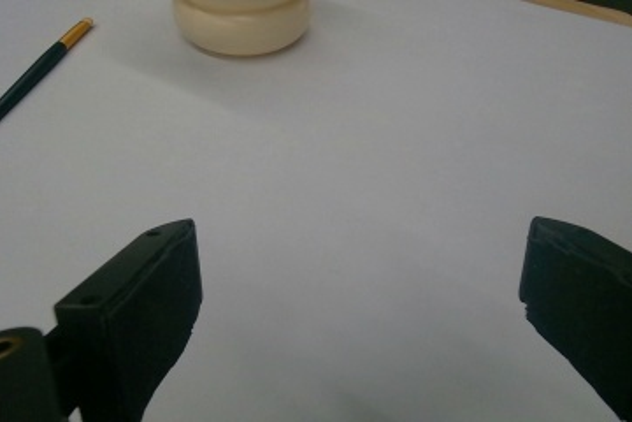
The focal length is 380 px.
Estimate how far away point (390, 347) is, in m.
0.15
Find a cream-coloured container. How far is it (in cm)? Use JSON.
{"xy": [234, 27], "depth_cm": 25.4}
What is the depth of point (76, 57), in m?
0.27
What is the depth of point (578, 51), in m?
0.32
